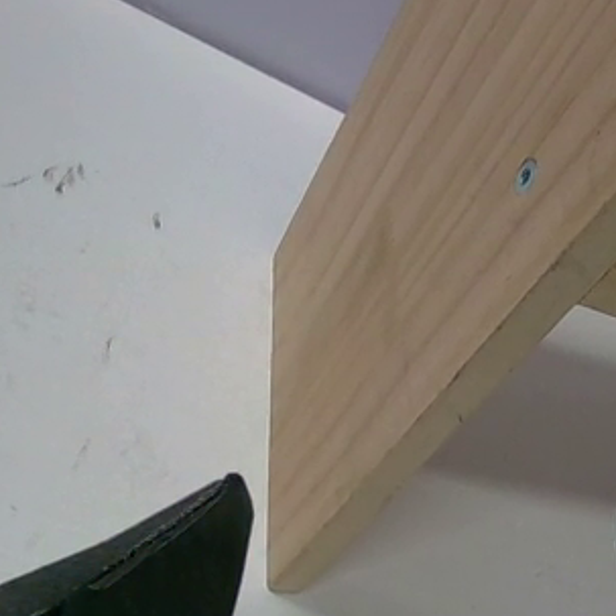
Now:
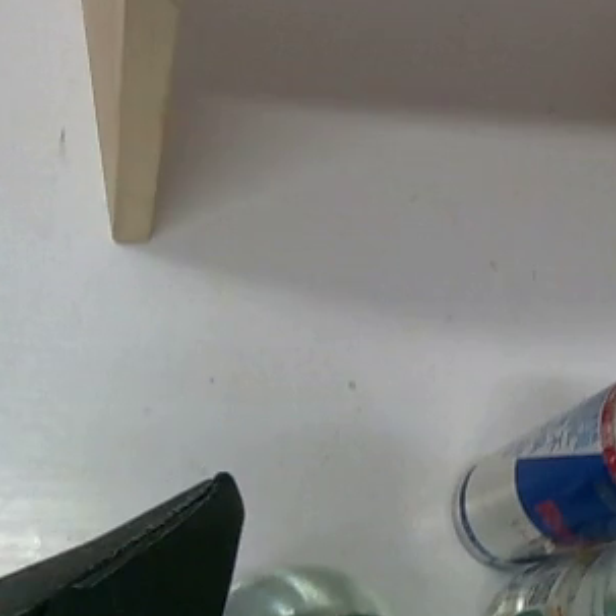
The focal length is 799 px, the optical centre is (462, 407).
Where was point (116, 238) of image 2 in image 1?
[271, 586]
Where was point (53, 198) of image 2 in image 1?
hidden
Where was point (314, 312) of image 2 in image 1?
out of view
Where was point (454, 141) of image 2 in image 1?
[573, 522]
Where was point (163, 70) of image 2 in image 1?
[415, 464]
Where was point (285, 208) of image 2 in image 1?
[426, 572]
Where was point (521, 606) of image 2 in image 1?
out of view
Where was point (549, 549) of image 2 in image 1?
out of view
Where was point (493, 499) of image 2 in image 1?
out of view
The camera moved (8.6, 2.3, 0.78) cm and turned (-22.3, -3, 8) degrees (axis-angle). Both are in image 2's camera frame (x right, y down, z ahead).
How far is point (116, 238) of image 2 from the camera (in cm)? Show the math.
Same point in image 1: (271, 586)
Lens distortion: small
Without the rotation = (271, 586) rotated by (22.3, 3, -8) degrees = (322, 293)
Shift in x = 322 - 116 = 206 px
Pixels from centre = 322 - 462 = -140 px
Depth = (focal length * move right - pixels from centre * move ahead) / shift = (799 * 8.6 - (-140) * 0.78) / 206 = (6871.4 - (-109.2)) / 206 = 6980.6 / 206 = 33.9 cm
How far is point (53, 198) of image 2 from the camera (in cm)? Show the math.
Same point in image 1: hidden, so can't triangulate
Depth: about 33.0 cm
